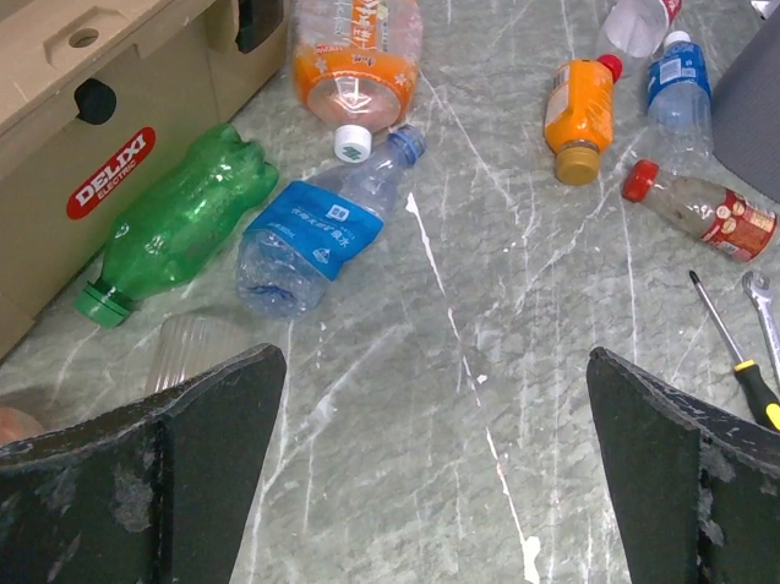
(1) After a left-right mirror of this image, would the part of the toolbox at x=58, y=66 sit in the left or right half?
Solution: right
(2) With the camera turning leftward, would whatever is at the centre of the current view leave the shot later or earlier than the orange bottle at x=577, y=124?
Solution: later
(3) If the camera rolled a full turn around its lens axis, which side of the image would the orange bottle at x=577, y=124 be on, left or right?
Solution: right
